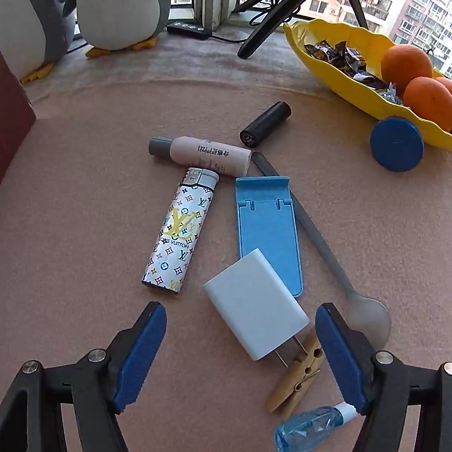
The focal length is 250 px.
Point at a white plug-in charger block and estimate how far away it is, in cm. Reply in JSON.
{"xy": [255, 307], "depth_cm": 11.7}
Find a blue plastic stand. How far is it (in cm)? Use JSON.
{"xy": [268, 229], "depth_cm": 15.4}
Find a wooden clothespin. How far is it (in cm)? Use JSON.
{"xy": [295, 380], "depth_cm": 11.8}
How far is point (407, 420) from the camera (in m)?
0.117
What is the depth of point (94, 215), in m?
0.152
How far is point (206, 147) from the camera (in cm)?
15.6
